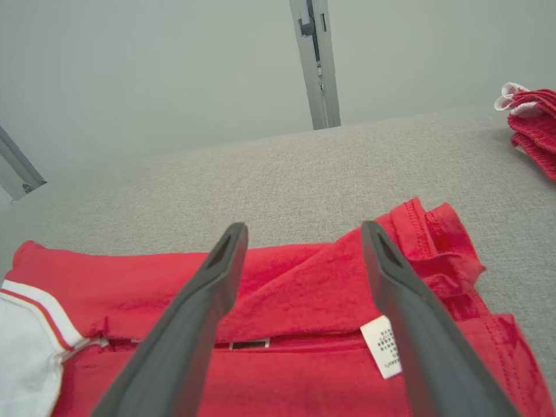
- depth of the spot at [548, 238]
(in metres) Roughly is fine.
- The depth is 0.20 metres.
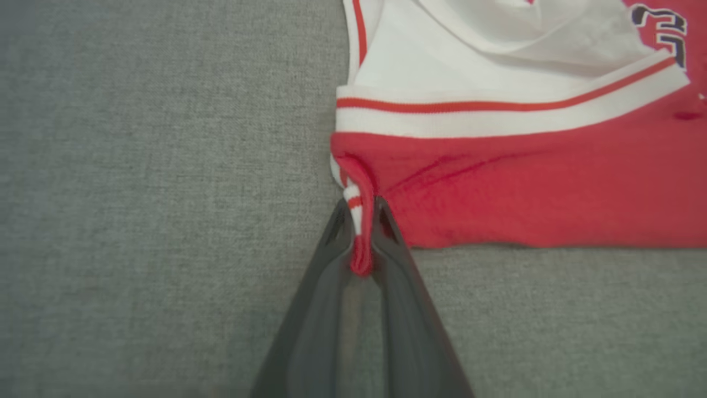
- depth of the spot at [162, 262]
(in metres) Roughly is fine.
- The depth is 0.09 metres.
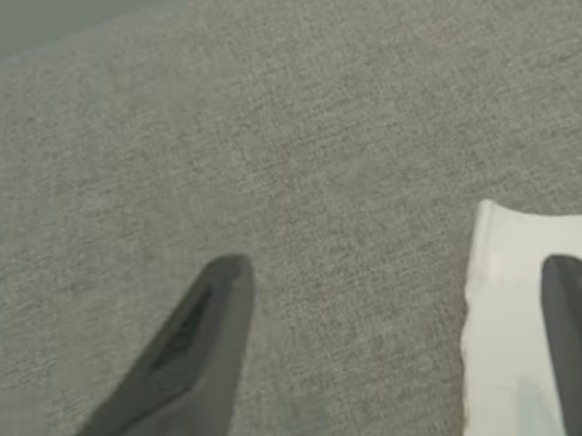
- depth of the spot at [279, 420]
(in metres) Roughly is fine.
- The depth is 0.16 metres.
